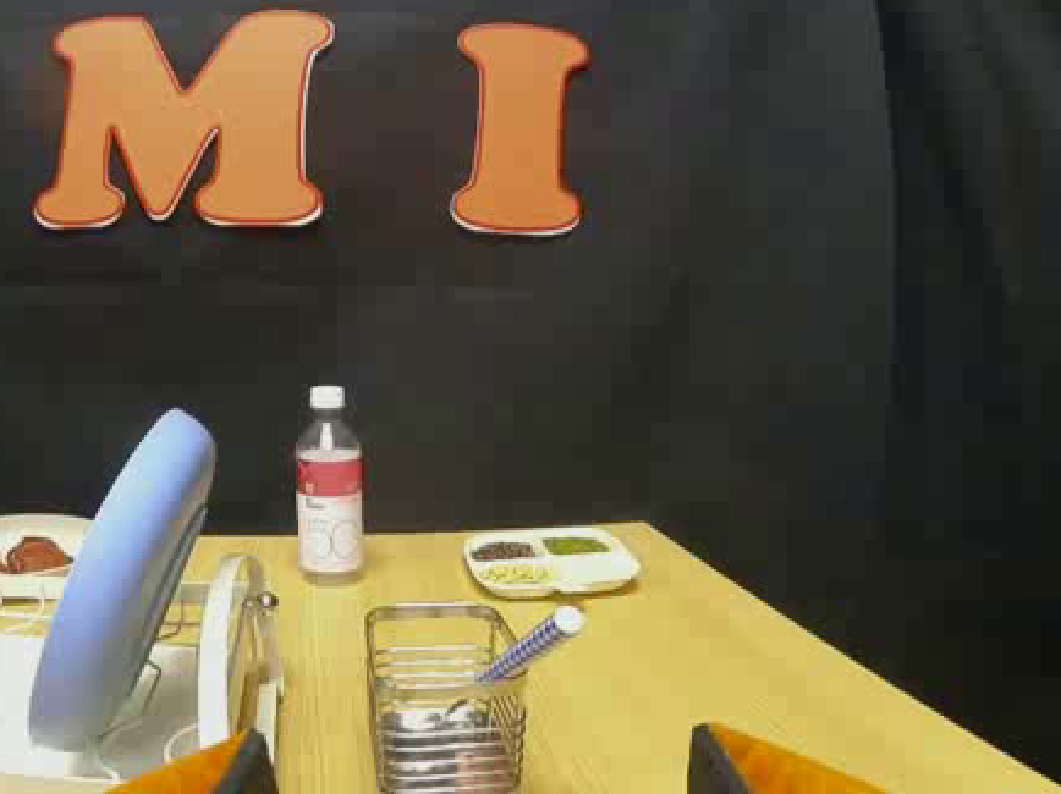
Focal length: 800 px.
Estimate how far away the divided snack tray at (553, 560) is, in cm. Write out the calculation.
Physical size ≈ 15.1 cm
Edges: (469, 568), (637, 558)
Size in the image = √((637 − 469)² + (568 − 558)²) = 168 px
Distance = focal length × physical size / size in the image = 800 × 15.1 / 168 = 71.9 cm
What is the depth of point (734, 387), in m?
0.926
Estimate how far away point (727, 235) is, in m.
0.910
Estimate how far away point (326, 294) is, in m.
0.871
